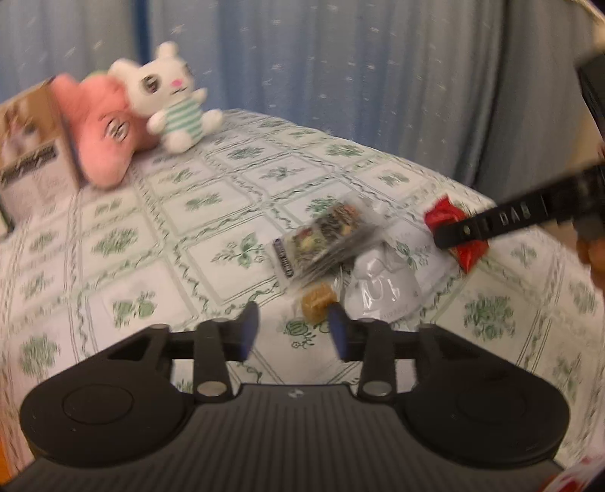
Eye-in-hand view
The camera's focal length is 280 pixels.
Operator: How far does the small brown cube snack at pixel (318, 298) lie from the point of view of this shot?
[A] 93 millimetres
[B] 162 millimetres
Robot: B
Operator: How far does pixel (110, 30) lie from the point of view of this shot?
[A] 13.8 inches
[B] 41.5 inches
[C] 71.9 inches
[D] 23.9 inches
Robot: A
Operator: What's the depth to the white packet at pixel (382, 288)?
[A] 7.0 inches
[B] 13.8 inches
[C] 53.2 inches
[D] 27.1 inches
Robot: A
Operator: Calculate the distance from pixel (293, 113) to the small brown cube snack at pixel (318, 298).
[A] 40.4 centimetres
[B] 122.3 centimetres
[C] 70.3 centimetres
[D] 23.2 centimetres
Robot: C
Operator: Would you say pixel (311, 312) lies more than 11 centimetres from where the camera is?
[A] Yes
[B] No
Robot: A
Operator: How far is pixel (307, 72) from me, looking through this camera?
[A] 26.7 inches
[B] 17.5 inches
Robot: A
